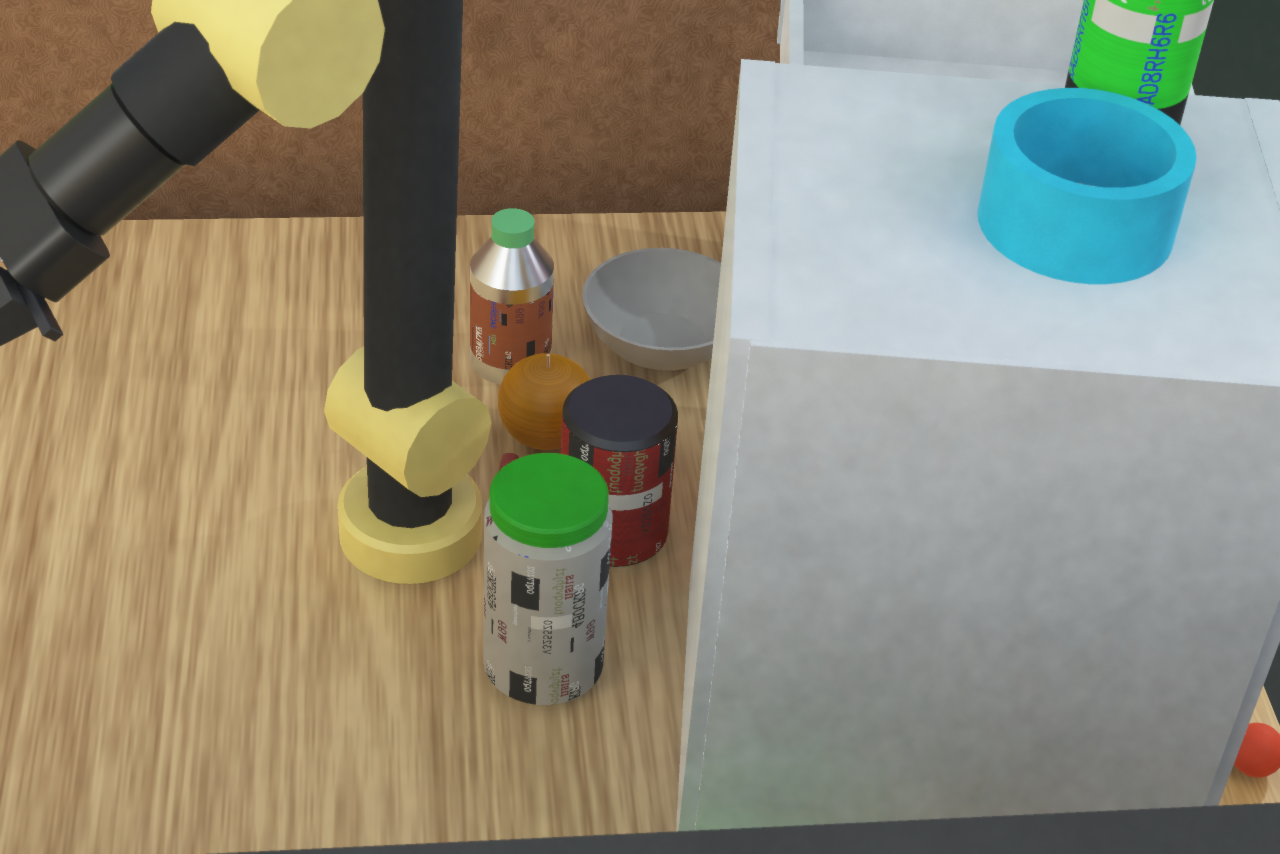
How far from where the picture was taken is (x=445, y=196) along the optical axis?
1.178 metres

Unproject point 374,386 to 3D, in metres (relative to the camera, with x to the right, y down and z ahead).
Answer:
(-0.162, -0.025, 1.262)

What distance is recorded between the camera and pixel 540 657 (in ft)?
4.042

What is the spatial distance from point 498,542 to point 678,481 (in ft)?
0.871

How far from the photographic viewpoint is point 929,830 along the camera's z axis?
651mm

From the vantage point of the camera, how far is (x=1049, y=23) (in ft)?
4.142

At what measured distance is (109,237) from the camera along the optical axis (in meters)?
1.605

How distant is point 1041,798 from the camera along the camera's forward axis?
3.622 ft

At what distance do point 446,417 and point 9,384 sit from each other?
0.387m

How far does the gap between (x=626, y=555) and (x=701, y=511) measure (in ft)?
0.558

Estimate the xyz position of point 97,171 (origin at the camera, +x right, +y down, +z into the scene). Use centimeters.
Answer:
(-24.4, -11.5, 92.6)

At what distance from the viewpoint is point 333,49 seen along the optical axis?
0.919 meters

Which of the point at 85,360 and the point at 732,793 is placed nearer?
the point at 732,793

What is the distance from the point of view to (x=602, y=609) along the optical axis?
4.060 ft

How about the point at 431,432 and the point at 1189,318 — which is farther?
the point at 431,432

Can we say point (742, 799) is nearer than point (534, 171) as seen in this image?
Yes

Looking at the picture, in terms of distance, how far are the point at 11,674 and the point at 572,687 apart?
0.344m
